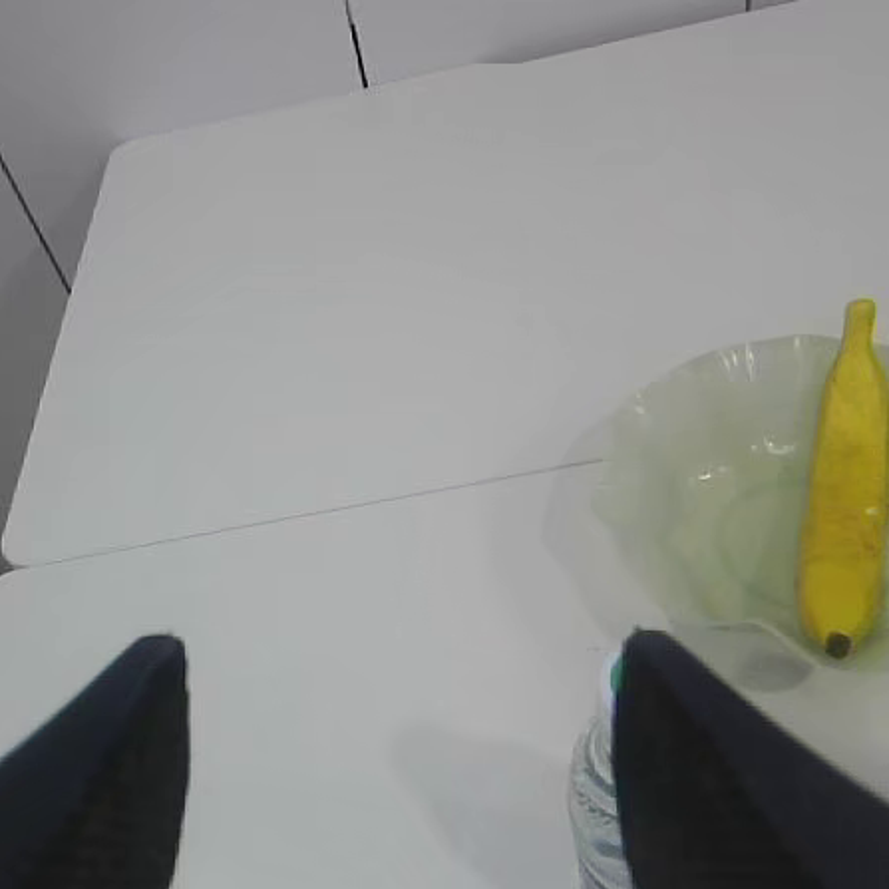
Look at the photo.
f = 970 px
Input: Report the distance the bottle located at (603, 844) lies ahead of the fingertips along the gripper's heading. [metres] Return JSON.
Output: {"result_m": 0.157}
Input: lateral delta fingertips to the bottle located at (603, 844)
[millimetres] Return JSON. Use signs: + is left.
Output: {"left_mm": -70}
